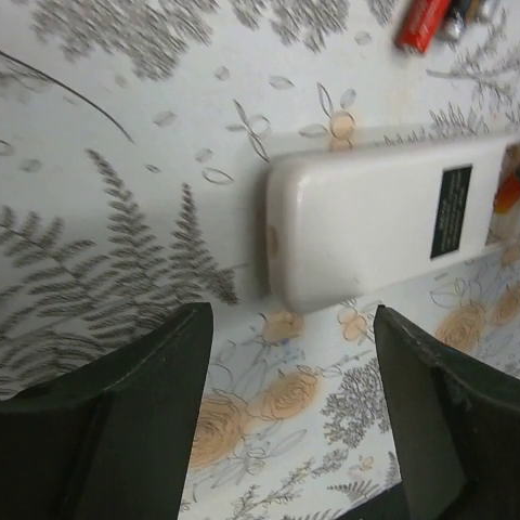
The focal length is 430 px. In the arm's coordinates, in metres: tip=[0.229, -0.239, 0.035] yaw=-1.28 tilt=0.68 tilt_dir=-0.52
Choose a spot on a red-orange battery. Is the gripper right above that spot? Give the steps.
Red-orange battery: pixel (421, 24)
Spot straight below the gripper: (292, 314)
Gap right in the image ≈ 0.052 m
Gap up in the image ≈ 0.093 m
Image right, in the arm's axes = (cos(yaw), sin(yaw)) = (cos(-1.28), sin(-1.28)) = (0.287, -0.958)
Image up, in the arm's axes = (-sin(yaw), cos(yaw)) = (0.958, 0.287)
Move = gap right * image right + gap up * image up = 0.052 * (0.287, -0.958) + 0.093 * (0.958, 0.287) = (0.104, -0.023) m
New position = tip + move = (0.229, -0.239) + (0.104, -0.023) = (0.333, -0.262) m
Distance to move = sqrt(0.104^2 + (-0.023)^2) = 0.107 m
Lined up (within 0.02 m)? 0.107 >= 0.02, so no
